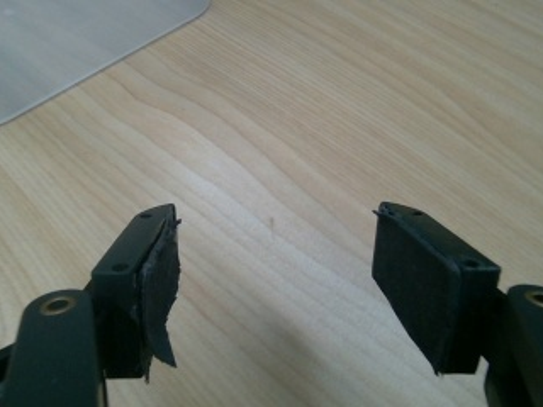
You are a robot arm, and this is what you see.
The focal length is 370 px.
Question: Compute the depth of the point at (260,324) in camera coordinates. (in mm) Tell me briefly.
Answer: Estimated at 139 millimeters.

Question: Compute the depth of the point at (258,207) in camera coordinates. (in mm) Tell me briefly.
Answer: Estimated at 163 millimeters.

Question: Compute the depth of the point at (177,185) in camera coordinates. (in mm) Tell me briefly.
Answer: Estimated at 164 millimeters.

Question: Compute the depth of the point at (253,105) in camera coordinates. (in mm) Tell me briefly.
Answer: Estimated at 193 millimeters.

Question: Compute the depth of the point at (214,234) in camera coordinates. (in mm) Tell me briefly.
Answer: Estimated at 154 millimeters.

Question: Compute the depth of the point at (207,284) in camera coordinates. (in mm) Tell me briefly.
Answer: Estimated at 144 millimeters.

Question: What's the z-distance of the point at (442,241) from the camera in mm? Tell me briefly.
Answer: Maybe 80 millimeters.

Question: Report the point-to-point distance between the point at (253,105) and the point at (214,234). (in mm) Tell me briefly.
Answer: About 77 millimeters apart.

